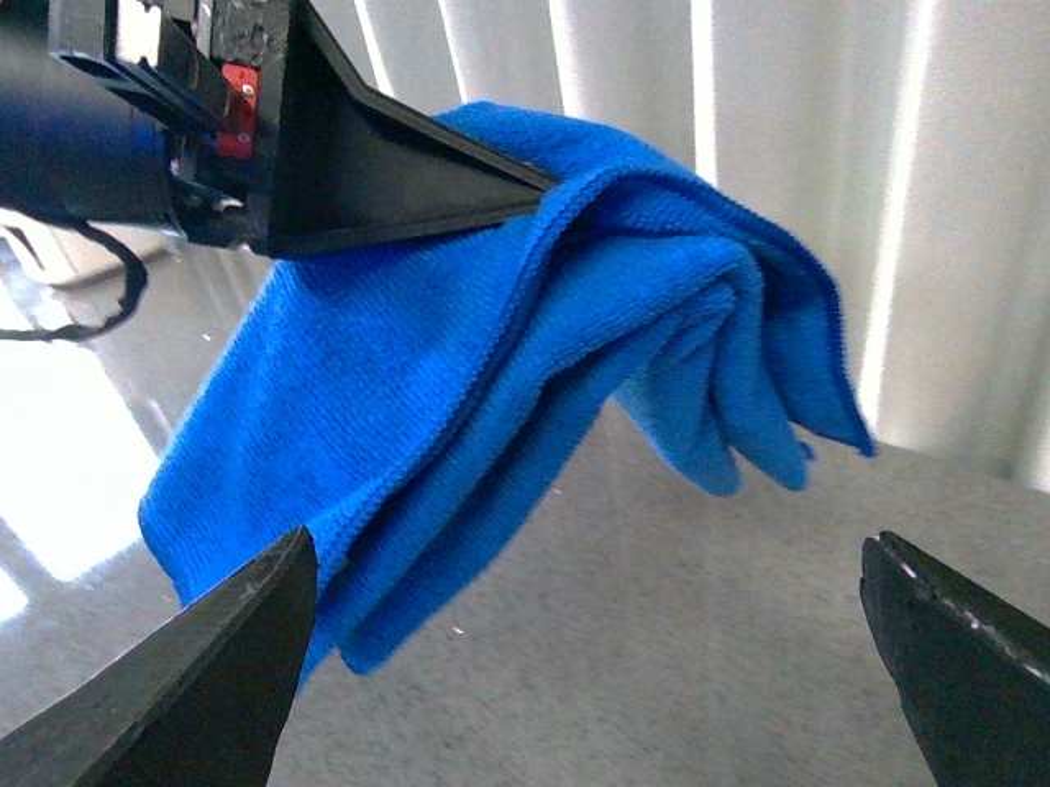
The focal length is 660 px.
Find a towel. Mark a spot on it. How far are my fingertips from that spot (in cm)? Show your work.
Where the fingertips would meet: pixel (576, 548), depth ≈ 10.0 cm
Towel: pixel (402, 392), depth ≈ 16.8 cm
Forward = object depth - fingertip depth = 16.8 - 10.0 = 6.8 cm
Right of the fingertips ≈ -3.9 cm
Down from the fingertips ≈ -2.5 cm
Straight-line distance = √(forward² + right² + down²) = √(6.8² + (-3.9)² + (-2.5)²) = 8.2 cm
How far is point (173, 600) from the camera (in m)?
0.555
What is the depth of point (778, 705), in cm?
38.6
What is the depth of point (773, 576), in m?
0.471
